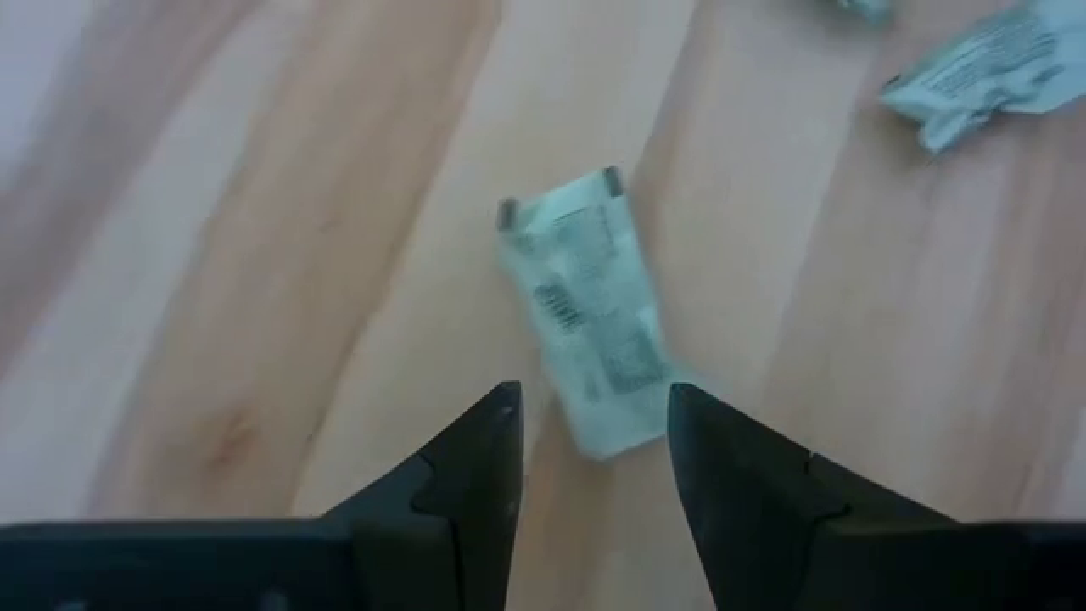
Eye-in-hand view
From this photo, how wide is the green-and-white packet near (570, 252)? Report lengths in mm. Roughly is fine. 28 mm.
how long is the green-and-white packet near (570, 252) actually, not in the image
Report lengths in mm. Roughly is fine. 61 mm.
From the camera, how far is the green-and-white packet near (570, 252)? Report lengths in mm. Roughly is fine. 126 mm.
